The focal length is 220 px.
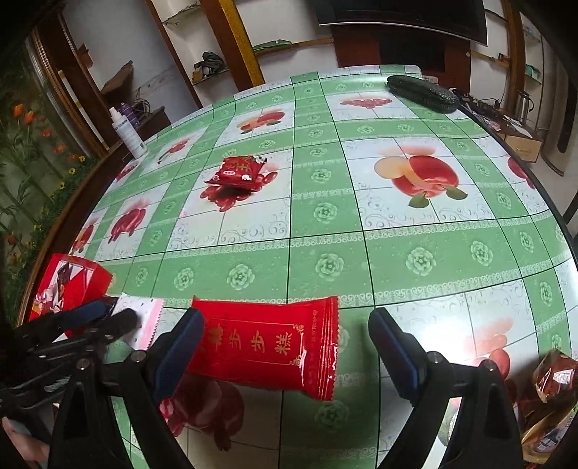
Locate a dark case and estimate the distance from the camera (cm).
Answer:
[423,92], 24.9 cm

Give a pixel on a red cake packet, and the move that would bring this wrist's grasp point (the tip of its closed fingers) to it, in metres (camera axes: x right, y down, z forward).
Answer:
(267,346), offset (-0.011, 0.021, -0.009)

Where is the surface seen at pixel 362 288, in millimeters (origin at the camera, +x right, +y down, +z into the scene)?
(51, 26, 141)

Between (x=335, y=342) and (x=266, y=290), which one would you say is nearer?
(x=335, y=342)

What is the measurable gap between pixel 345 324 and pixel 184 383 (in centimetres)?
12.4

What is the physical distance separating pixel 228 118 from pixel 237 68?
3.342ft

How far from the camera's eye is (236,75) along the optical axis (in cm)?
103.4

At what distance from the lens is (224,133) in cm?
35.2

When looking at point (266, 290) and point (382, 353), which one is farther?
point (266, 290)

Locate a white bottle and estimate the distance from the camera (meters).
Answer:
(126, 134), 0.412 meters

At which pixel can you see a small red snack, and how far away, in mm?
(237, 173), 211 mm

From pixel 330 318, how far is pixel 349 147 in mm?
196

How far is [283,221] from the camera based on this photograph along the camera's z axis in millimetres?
190

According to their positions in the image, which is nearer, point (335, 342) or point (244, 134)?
point (335, 342)

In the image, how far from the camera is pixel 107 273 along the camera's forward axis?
0.701ft

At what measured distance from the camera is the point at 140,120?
1.085 meters

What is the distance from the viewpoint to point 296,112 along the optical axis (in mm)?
328

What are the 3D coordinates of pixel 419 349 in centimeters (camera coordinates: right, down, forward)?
(5.5, 4.1, 7.2)

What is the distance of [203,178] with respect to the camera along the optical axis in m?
0.276

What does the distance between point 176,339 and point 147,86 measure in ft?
6.068

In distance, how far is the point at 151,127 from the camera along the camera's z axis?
115.5cm
